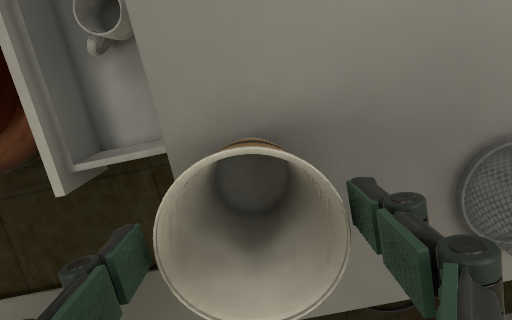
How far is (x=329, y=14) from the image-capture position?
0.240 m

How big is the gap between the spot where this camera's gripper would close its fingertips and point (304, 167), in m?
0.044

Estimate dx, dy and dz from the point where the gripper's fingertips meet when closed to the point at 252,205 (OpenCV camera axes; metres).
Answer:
(0.002, 0.000, 0.100)

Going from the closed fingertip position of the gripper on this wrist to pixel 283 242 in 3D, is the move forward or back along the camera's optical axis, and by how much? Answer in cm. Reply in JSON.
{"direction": "forward", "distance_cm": 5.5}

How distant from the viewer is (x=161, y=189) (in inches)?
41.48

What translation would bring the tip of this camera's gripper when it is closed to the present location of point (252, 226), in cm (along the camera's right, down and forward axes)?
(0.2, 1.3, 8.5)

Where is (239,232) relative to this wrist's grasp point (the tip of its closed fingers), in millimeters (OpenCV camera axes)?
(-7, 15, 75)

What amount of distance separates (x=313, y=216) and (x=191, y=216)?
7.2cm

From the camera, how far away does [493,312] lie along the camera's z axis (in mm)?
84

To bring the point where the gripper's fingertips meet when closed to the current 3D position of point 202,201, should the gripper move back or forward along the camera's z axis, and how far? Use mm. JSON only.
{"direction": "forward", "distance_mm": 61}

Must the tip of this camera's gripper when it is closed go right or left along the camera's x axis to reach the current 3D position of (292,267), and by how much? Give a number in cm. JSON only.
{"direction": "right", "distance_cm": 2.5}

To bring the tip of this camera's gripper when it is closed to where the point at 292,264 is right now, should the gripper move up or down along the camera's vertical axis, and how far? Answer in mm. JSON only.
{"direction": "down", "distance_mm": 24}

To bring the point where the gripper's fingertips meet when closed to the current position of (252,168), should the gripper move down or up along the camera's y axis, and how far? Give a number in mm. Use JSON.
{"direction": "up", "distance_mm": 29}

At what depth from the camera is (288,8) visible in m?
0.239

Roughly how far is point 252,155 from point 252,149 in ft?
0.363

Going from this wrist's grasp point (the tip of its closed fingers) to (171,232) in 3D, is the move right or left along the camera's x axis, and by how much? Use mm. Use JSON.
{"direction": "left", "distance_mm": 37}

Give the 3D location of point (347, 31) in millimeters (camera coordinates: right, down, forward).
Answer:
(64, -90, 243)

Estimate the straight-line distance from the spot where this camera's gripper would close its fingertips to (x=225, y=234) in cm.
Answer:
6.8

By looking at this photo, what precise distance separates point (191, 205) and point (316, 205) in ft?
0.239

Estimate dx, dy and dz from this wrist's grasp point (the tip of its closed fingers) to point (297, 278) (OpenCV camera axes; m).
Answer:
(0.027, 0.028, 0.019)
